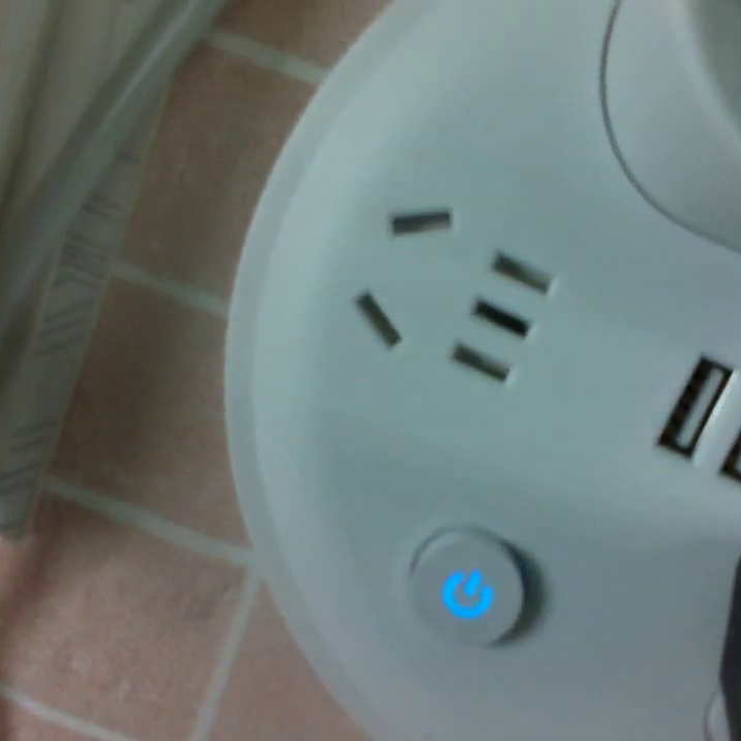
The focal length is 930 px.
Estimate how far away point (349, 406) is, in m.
0.12
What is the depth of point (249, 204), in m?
0.15
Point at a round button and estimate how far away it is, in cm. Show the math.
Position in the image: (466, 579)
Edges: (411, 566), (523, 604)
Span in the image = √((523 - 411)² + (604 - 566)²) = 118 px
Physical span ≈ 1.5 cm
Depth = focal length · physical span / span in the image = 930 · 1.5 / 118 = 11.8 cm
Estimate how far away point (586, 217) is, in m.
0.12
